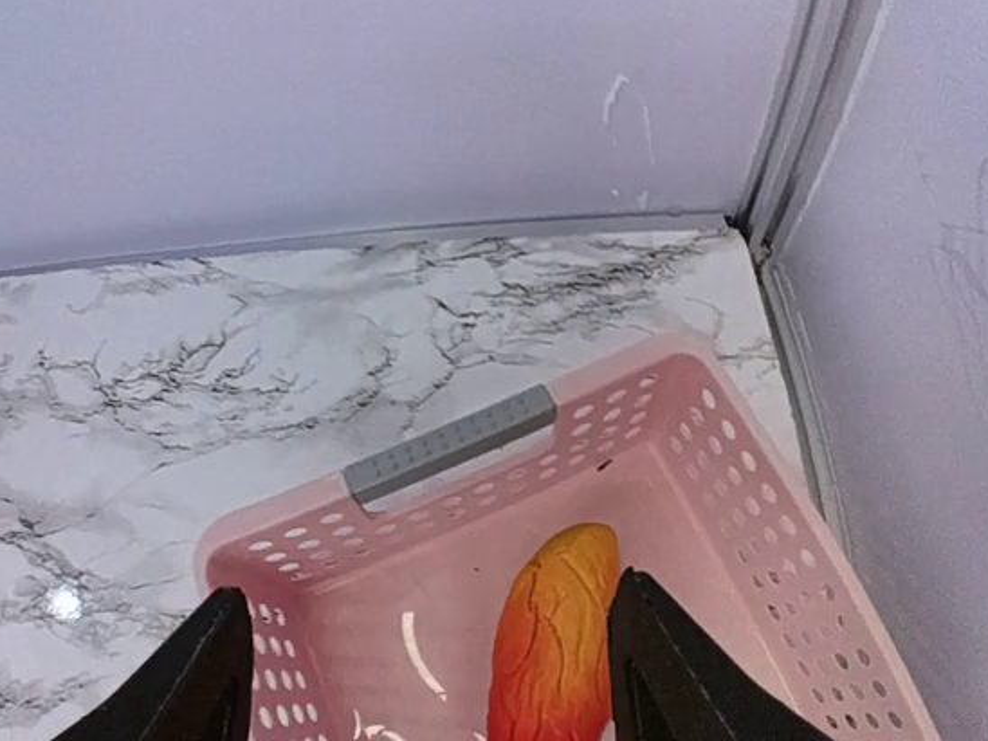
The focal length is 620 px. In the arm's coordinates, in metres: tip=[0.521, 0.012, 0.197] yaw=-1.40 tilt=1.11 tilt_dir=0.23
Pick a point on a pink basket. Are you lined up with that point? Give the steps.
Pink basket: at (374, 604)
Going straight down, the gripper lands at: (474, 675)
Offset right in the image ~ -0.044 m
Offset up in the image ~ 0.035 m
Image right, in the arm's axes = (cos(yaw), sin(yaw)) = (cos(-1.40), sin(-1.40)) = (0.170, -0.985)
Image up, in the arm's axes = (-sin(yaw), cos(yaw)) = (0.985, 0.170)
Move = offset right * image right + offset up * image up = -0.044 * (0.170, -0.985) + 0.035 * (0.985, 0.170) = (0.027, 0.049) m
Goal = tip + move = (0.521, 0.012) + (0.027, 0.049) = (0.548, 0.061) m
Distance to move = sqrt(0.027**2 + 0.049**2) = 0.056 m
Lined up (within 0.02 m)? 0.056 >= 0.02, so no
